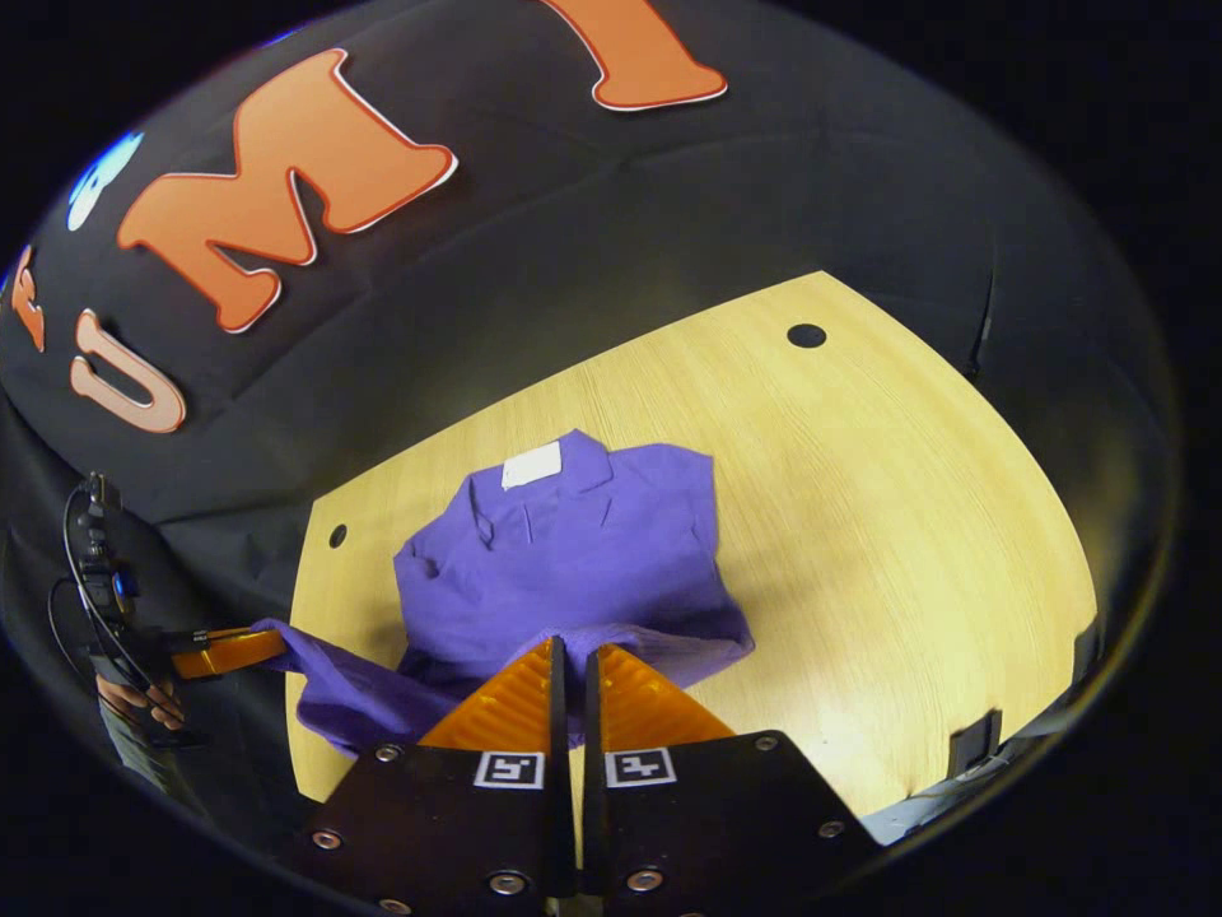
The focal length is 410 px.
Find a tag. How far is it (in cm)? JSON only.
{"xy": [532, 466], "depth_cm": 51.0}
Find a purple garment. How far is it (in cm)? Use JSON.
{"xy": [572, 555], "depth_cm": 39.4}
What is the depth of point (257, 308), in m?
0.354
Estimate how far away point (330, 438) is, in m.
0.623
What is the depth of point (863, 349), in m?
0.415
